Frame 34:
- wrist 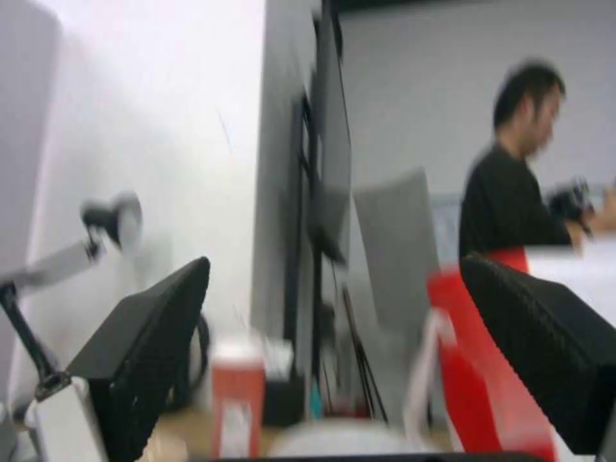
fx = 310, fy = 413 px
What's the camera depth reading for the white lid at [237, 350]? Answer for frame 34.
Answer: About 0.439m.
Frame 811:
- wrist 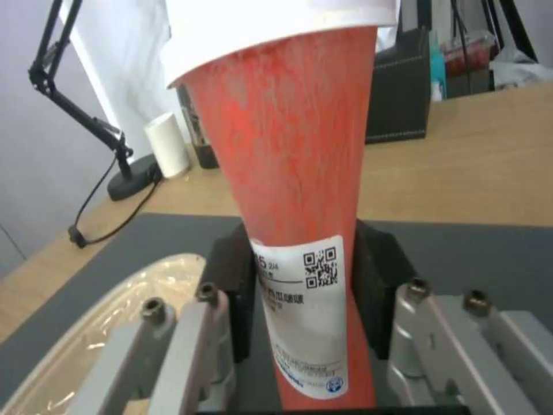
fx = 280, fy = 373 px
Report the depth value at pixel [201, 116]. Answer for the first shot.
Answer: About 1.059m.
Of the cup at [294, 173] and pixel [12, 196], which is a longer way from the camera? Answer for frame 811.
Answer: Pixel [12, 196].
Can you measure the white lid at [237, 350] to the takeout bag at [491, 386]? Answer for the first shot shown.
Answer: About 0.314m.
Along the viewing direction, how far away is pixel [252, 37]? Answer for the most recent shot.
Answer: About 0.065m.
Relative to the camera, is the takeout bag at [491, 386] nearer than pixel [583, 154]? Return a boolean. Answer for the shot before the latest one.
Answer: True
